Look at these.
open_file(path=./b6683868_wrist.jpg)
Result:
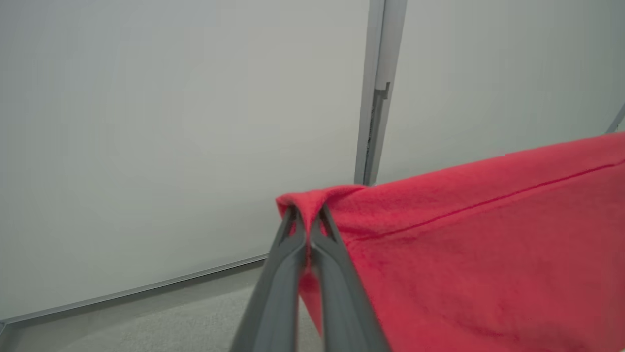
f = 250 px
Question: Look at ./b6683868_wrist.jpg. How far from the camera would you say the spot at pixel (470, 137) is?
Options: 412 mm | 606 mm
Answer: 606 mm

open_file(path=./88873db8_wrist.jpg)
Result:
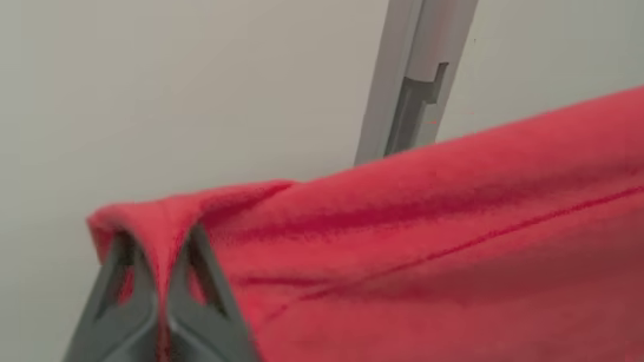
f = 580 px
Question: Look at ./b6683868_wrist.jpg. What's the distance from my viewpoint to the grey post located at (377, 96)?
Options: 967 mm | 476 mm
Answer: 476 mm

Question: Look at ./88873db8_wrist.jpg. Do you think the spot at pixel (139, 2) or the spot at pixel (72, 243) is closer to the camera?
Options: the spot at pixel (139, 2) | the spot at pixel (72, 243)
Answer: the spot at pixel (139, 2)

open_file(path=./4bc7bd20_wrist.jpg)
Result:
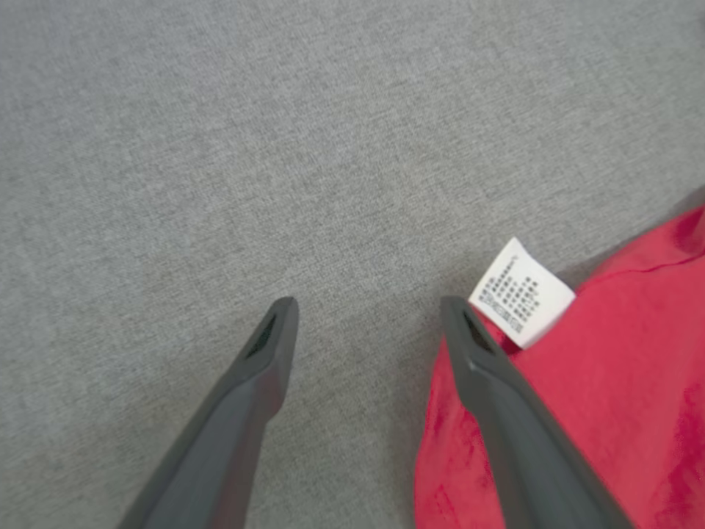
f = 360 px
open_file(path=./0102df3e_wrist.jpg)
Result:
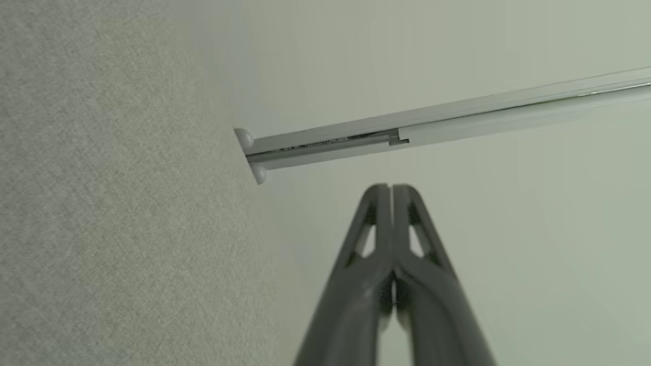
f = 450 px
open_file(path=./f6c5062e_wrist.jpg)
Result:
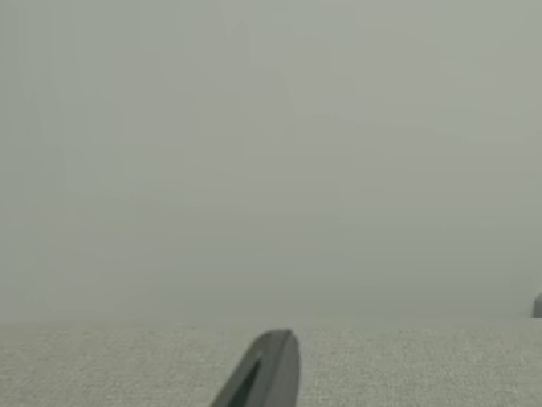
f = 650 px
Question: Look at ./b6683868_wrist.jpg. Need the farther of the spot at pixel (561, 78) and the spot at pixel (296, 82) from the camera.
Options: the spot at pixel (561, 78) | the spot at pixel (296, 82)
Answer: the spot at pixel (561, 78)

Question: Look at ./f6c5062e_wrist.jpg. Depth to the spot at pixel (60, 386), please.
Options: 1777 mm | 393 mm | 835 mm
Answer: 393 mm

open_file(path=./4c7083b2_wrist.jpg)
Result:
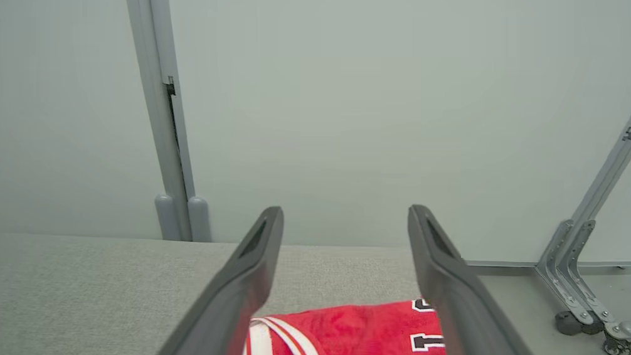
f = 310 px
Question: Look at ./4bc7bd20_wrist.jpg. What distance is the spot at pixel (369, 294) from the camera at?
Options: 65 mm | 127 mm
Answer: 127 mm

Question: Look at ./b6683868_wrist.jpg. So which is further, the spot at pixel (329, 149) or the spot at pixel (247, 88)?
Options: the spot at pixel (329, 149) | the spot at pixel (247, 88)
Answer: the spot at pixel (329, 149)

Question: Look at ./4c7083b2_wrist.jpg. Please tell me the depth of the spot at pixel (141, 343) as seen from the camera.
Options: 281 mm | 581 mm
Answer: 281 mm

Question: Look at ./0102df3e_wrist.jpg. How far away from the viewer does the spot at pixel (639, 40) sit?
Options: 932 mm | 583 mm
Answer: 583 mm

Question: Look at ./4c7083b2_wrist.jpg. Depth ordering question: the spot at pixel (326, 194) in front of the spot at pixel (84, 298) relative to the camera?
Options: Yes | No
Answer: No

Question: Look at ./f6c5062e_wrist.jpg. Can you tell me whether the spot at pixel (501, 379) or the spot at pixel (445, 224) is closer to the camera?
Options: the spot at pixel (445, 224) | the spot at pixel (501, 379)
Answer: the spot at pixel (501, 379)

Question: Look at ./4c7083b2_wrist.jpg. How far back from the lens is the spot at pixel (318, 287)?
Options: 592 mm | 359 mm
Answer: 359 mm

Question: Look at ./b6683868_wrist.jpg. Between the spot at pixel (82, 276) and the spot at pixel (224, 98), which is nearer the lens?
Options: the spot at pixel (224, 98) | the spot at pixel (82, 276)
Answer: the spot at pixel (224, 98)

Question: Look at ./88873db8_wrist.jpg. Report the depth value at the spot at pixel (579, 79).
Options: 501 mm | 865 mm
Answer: 501 mm

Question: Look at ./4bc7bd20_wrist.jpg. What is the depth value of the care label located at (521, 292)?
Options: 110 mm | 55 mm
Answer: 110 mm

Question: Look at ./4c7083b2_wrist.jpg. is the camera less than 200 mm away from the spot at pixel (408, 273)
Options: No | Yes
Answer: No

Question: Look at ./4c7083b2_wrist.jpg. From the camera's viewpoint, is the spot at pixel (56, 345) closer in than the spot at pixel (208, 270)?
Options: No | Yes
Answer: Yes

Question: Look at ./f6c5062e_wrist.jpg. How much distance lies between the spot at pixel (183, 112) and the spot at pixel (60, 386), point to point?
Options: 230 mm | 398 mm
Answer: 398 mm

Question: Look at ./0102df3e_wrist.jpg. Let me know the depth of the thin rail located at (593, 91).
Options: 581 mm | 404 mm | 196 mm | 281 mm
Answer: 581 mm

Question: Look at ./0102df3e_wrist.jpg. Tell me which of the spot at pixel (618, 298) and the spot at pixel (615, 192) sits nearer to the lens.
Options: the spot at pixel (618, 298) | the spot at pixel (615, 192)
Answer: the spot at pixel (615, 192)

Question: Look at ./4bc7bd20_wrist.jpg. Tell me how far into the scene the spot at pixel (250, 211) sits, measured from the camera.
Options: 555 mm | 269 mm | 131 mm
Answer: 131 mm

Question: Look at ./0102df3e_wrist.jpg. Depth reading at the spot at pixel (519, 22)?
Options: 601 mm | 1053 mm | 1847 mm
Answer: 601 mm

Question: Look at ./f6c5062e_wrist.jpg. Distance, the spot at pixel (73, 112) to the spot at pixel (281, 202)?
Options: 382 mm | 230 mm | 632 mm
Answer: 230 mm

